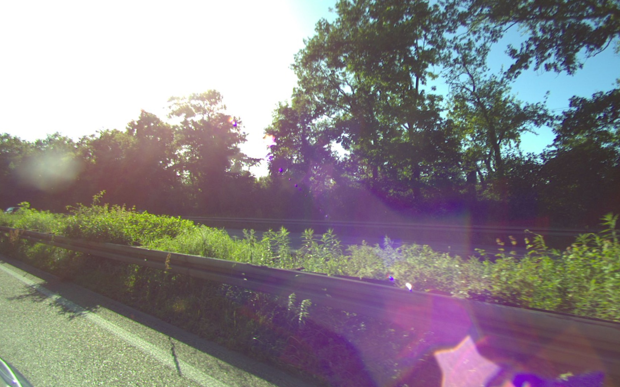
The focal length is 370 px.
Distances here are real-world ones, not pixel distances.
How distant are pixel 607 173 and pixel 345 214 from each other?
14159 millimetres

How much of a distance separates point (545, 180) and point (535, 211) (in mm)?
1431

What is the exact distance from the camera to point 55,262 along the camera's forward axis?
29.0ft

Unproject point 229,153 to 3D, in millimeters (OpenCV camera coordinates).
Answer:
(-7727, -3708, 35420)

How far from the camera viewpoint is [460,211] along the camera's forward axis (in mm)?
19884

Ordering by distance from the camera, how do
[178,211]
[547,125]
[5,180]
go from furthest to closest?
[5,180] → [178,211] → [547,125]

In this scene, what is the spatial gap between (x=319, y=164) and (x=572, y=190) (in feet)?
54.9

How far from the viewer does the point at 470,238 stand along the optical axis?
52.3 ft

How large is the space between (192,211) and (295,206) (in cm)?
1523

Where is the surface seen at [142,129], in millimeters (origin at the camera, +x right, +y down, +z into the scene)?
(-19359, -7198, 42765)

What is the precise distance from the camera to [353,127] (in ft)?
65.2

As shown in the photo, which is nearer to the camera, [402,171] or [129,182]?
[402,171]

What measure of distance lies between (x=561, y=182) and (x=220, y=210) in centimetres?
2593

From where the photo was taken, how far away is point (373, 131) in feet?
67.8

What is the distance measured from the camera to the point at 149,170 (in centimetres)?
4079

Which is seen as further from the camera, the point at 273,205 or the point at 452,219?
the point at 273,205

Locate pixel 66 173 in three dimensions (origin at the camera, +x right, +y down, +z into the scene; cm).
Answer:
(-3398, -270, 5140)

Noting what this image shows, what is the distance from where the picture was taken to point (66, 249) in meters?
8.72

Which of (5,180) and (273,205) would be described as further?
(5,180)

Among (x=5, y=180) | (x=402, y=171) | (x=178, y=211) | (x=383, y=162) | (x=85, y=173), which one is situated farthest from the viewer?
(x=5, y=180)

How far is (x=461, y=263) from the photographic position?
11.0 meters

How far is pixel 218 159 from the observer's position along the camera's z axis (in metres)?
35.8

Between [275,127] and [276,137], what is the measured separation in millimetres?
834
